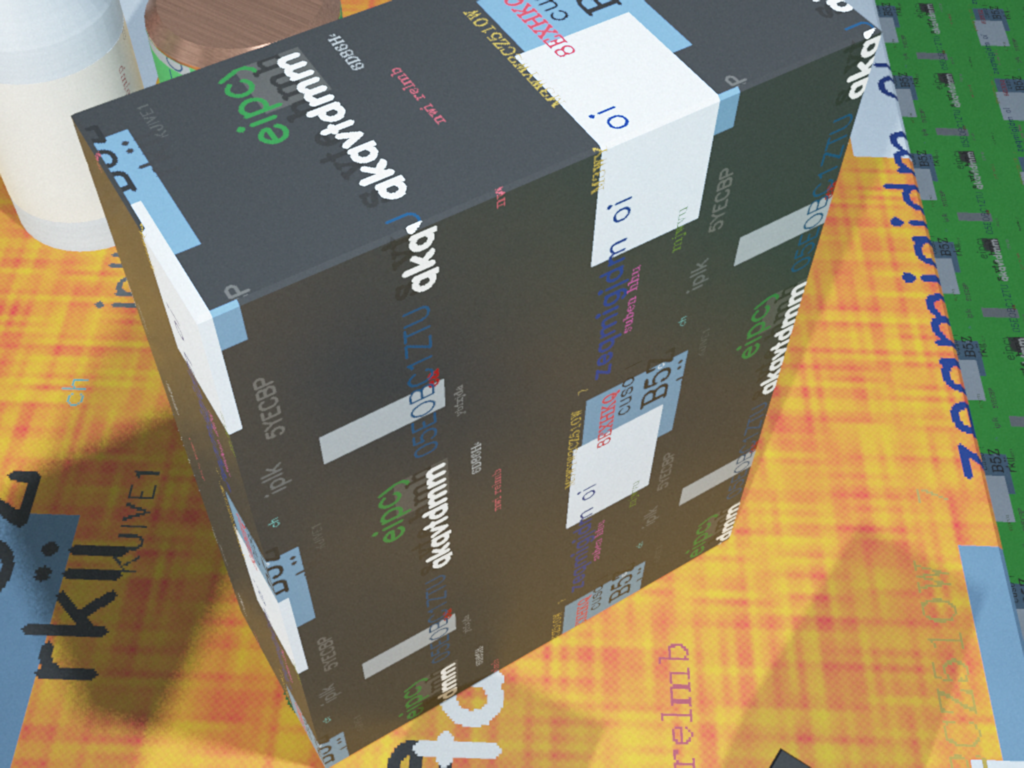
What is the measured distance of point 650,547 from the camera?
36.2cm

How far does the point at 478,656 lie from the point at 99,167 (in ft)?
0.606

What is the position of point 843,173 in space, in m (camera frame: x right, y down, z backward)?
(0.130, -0.083, -0.494)

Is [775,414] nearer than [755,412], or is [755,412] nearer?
[755,412]

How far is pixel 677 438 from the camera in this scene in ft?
1.049

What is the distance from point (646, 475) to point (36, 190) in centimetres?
24.9

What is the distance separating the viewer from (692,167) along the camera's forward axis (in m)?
0.238

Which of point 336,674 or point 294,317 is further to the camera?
point 336,674

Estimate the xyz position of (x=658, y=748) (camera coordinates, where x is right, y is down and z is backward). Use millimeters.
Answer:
(41, 102, -353)

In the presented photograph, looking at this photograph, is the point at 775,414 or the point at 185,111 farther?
the point at 775,414

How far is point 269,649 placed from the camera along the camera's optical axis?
0.342 metres

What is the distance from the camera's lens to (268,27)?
331 millimetres

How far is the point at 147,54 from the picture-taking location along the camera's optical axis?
0.532m

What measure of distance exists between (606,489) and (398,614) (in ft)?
0.199

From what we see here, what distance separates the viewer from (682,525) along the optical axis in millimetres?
364

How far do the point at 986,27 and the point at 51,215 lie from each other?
5.408 ft

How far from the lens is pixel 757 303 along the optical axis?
29.1 cm
